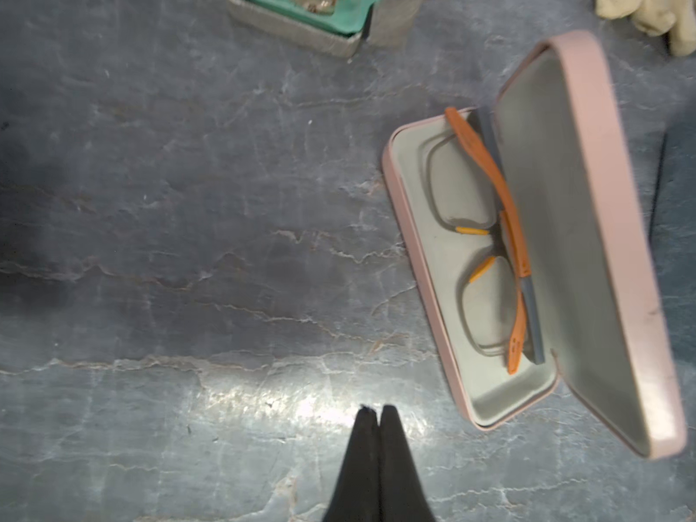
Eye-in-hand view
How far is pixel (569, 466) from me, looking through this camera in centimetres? 19.2cm.
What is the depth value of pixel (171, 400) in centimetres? 14.7cm.
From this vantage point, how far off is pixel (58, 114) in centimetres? 13.6cm.
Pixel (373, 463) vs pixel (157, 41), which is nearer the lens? Pixel (373, 463).
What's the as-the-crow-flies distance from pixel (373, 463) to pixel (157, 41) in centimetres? 18.4cm.
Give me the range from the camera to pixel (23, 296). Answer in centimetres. 13.6cm.
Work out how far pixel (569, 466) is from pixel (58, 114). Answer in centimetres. 34.2cm.
